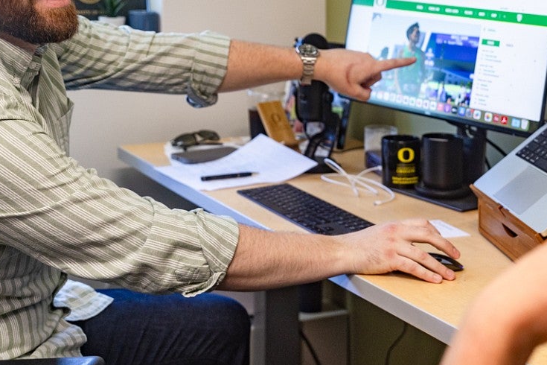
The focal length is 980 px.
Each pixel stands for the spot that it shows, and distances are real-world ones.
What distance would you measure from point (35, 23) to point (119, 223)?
0.46m

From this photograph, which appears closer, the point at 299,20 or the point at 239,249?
the point at 239,249

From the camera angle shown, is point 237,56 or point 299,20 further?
point 299,20

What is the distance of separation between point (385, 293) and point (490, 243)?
0.33 m

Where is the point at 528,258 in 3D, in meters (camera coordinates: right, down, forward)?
(0.19, 0.06, 0.71)

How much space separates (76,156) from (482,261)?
4.85 feet

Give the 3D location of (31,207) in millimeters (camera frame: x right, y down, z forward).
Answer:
(-355, 36, 1472)

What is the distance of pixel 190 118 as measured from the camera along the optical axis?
292 cm

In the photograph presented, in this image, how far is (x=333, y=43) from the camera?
2737mm

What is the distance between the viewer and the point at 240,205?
2.06m

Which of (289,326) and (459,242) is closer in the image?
(459,242)

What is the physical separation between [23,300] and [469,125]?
0.98m

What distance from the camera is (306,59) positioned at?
223 cm

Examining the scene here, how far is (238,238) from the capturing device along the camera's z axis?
158 centimetres

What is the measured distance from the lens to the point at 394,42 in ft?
7.48

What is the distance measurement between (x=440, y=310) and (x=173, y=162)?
1.20m

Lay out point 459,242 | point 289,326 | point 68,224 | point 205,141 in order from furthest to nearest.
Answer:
1. point 205,141
2. point 289,326
3. point 459,242
4. point 68,224

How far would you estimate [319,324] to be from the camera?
2875 mm

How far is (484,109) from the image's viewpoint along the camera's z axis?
6.64ft

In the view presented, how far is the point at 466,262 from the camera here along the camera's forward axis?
5.43ft

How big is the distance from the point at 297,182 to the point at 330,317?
73 centimetres

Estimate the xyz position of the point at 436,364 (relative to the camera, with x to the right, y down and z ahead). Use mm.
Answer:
(437, 488, 2621)

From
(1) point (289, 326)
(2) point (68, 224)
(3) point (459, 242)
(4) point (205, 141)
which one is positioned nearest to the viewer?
(2) point (68, 224)
